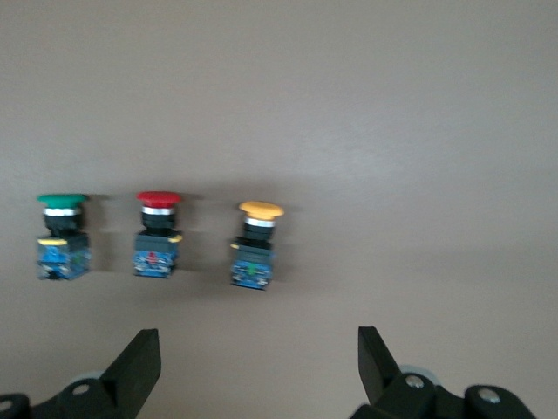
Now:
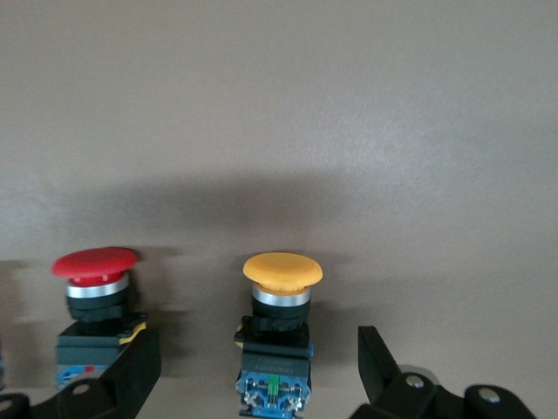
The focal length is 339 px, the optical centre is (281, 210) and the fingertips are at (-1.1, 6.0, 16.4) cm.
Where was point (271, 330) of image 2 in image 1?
[253, 238]
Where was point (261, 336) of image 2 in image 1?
[247, 241]
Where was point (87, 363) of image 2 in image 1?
[151, 250]
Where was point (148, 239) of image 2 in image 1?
[185, 190]
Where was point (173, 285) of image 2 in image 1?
[198, 217]
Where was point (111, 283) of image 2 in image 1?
[167, 208]
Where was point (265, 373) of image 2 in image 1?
[248, 262]
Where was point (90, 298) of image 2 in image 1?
[155, 214]
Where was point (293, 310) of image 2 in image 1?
[266, 229]
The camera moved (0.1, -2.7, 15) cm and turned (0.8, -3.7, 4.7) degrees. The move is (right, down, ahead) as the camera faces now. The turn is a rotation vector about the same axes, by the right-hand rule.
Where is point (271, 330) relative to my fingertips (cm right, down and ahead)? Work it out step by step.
Same point in image 1: (253, 238)
Lens distortion: small
With the camera's turn undone = (253, 238) rotated by (-0.8, 3.7, -4.7) degrees = (277, 244)
Disparity in y = 244 - 330 = -86 px
Pixels from centre = 244 - 210 = 34 px
Depth = (focal length * move down - pixels from centre * move ahead) / disparity = (339 * (-2.7) - 34 * 15) / (-86) = (-915.3 - 510) / (-86) = -1425.3 / (-86) = 16.6 cm
Right of the camera = (x - centre x) * depth / focal length = (271 - 281) * 16.6 / 339 = -0.5 cm
Down from the camera = (y - centre y) * depth / focal length = (330 - 210) * 16.6 / 339 = 5.9 cm
From the fingertips = (right, down, depth) - fingertips = (-0.5, 5.9, 16.6) - (-1.1, 6.0, 16.4) = (0.6, -0.1, 0.2) cm
If I closed now, would that point be between the fingertips? yes
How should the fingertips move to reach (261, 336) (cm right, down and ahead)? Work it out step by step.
Same point in image 1: (247, 241)
Lens distortion: small
With the camera's turn undone = (247, 241) rotated by (-0.8, 3.7, -4.7) degrees = (272, 247)
Disparity in y = 247 - 336 = -89 px
Pixels from centre = 247 - 210 = 37 px
Depth = (focal length * move down - pixels from centre * move ahead) / disparity = (339 * (-2.7) - 37 * 15) / (-89) = (-915.3 - 555) / (-89) = -1470.3 / (-89) = 16.5 cm
Right of the camera = (x - centre x) * depth / focal length = (261 - 281) * 16.5 / 339 = -1.0 cm
Down from the camera = (y - centre y) * depth / focal length = (336 - 210) * 16.5 / 339 = 6.1 cm
From the fingertips = (right, down, depth) - fingertips = (-1.0, 6.1, 16.5) - (-1.1, 6.0, 16.4) = (0.1, 0.1, 0.1) cm
If I closed now, would that point be between the fingertips? yes
